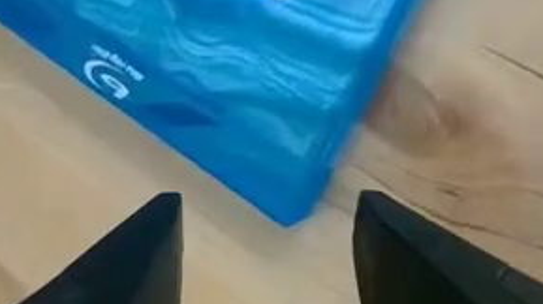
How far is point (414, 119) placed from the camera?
0.474 feet

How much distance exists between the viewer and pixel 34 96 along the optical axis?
0.201m

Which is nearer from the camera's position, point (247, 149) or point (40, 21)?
point (247, 149)

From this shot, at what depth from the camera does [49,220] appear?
7.97 inches

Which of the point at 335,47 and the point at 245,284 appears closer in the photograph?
the point at 335,47

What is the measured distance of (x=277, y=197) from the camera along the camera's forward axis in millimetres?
157

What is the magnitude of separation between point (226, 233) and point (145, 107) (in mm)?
42

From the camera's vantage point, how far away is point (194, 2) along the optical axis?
0.162 m

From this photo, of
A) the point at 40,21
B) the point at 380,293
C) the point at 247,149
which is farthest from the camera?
the point at 40,21

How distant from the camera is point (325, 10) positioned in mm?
148

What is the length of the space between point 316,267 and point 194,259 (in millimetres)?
38

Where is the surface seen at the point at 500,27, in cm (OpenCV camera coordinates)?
(4.9, -2.7, 13.4)

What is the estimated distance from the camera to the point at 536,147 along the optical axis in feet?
0.439

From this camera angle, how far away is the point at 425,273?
0.256 feet

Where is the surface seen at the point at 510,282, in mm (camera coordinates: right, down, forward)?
(27, 15, 74)

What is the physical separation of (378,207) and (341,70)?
0.055 meters

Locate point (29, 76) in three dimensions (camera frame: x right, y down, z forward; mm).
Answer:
(-84, -26, 202)

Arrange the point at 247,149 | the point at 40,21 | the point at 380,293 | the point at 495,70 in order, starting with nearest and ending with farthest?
the point at 380,293, the point at 495,70, the point at 247,149, the point at 40,21

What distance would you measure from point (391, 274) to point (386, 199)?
0.019 metres

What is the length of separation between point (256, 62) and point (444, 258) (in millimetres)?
88

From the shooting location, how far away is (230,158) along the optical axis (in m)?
0.161

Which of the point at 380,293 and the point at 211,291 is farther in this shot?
the point at 211,291

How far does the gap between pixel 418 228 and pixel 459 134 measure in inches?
2.20
